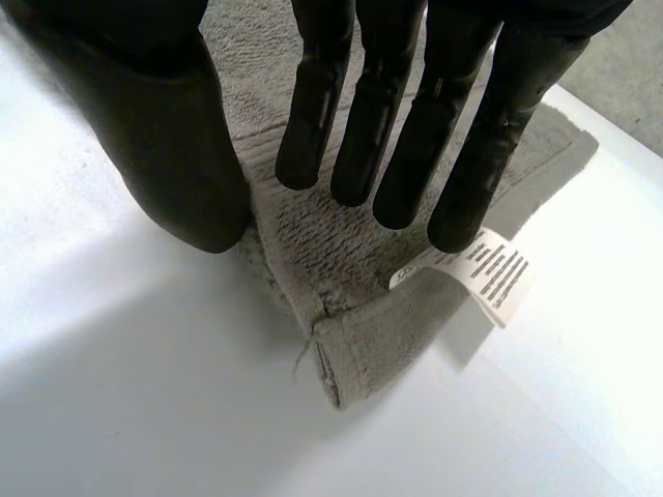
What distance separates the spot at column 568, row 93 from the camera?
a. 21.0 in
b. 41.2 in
a. 21.0 in

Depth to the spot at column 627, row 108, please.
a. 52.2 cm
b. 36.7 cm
a. 52.2 cm

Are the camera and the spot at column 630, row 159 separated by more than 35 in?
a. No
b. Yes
a. No

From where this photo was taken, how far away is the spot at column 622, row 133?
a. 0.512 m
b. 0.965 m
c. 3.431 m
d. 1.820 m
a. 0.512 m

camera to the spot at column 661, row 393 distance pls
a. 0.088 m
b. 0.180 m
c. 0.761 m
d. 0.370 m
b. 0.180 m

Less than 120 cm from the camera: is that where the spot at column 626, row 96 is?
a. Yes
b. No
a. Yes

